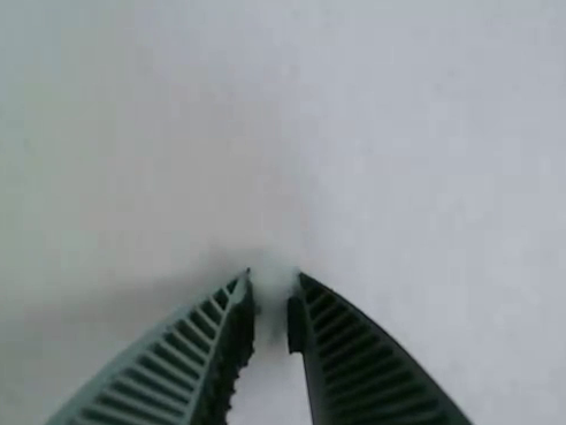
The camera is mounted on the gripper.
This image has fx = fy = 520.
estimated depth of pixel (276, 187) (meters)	0.155
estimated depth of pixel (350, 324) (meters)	0.111
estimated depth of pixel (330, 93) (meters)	0.155
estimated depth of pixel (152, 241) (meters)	0.153
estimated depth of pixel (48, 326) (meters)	0.152
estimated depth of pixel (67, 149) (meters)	0.150
